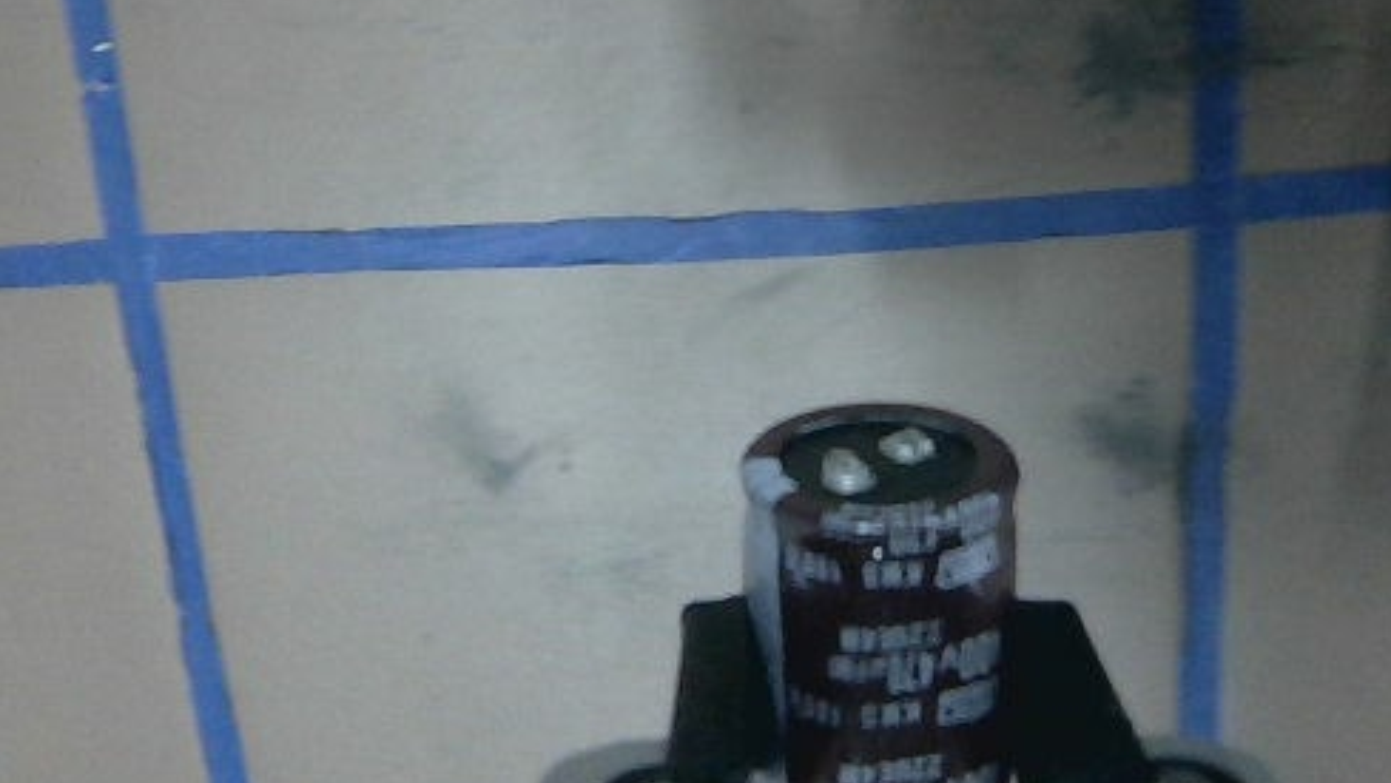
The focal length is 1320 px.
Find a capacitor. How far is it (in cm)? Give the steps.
Location: (877, 545)
Edges: (760, 646), (999, 646)
Apparent span = 999 - 760 = 239 px
True span ≈ 2.6 cm
Depth = focal length * true span / apparent span = 1320 * 2.6 / 239 = 14.4 cm
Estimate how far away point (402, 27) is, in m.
0.285
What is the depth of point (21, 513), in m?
0.319
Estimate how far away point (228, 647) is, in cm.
32.5
